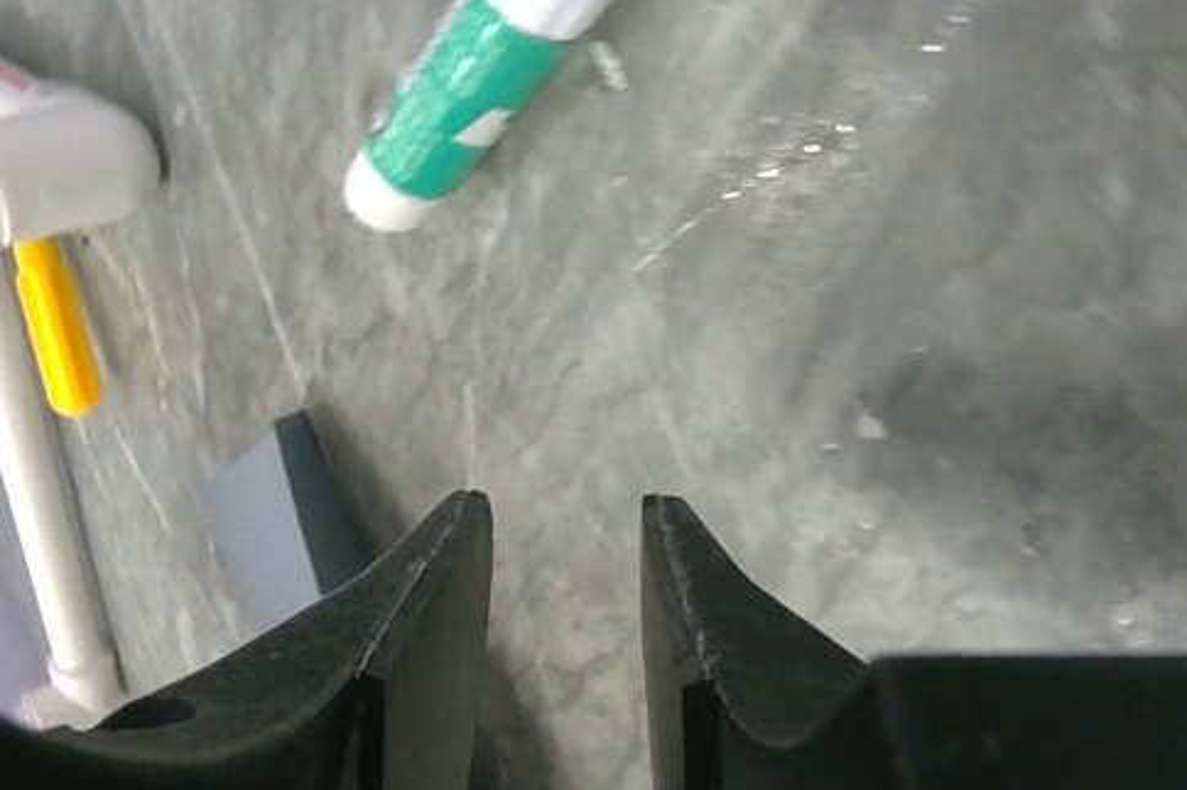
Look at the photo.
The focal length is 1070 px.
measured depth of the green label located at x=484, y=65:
16 cm
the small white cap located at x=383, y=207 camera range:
19 cm
